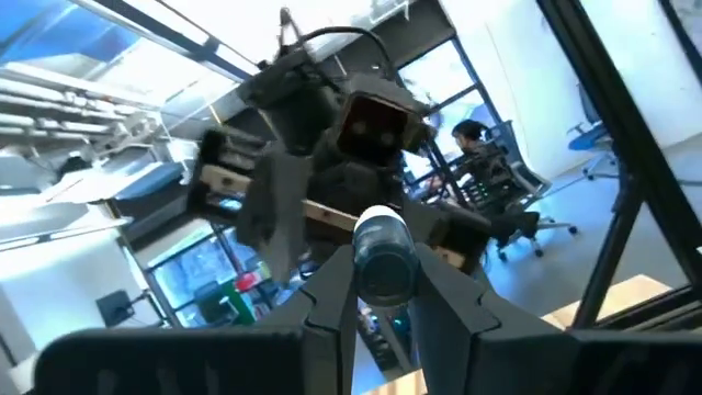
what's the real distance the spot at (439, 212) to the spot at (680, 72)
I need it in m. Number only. 4.738
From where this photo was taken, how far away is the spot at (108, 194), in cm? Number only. 461.7
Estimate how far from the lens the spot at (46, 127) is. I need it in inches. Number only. 137.8
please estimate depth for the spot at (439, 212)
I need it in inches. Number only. 8.3
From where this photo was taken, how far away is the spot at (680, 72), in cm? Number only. 348.0
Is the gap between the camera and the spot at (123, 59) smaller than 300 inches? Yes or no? Yes
